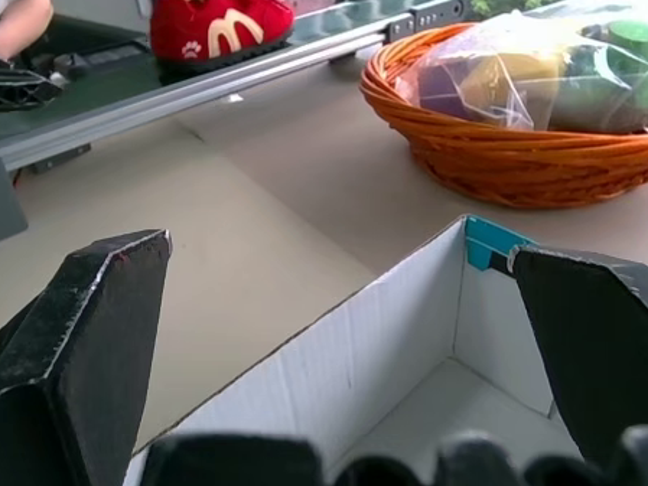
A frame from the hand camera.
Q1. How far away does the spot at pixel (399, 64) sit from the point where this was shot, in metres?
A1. Approx. 0.525 metres.

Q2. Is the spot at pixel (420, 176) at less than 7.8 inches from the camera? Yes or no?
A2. No.

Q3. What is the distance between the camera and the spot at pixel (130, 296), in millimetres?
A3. Approx. 80 millimetres.

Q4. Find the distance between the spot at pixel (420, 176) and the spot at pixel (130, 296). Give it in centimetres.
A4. Approx. 37.3 centimetres.

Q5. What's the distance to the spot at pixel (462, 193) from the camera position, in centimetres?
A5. Approx. 40.6 centimetres.

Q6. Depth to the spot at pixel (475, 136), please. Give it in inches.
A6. Approx. 14.6 inches.

